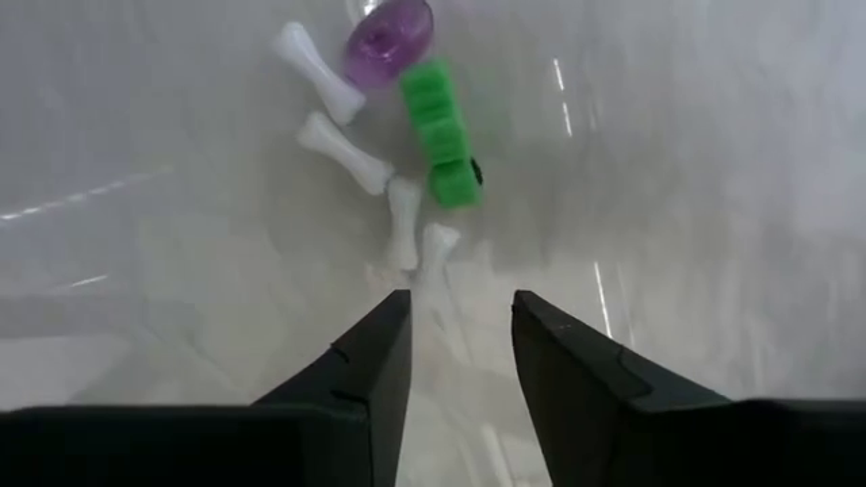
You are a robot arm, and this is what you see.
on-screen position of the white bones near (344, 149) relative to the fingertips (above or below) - above
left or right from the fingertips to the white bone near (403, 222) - left
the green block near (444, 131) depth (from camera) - 100 millimetres
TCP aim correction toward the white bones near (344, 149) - 32 millimetres to the left, 38 millimetres up
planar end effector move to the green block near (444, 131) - 7 millimetres to the left, 44 millimetres up
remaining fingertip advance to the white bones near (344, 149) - 15 millimetres
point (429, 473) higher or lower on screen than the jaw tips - lower
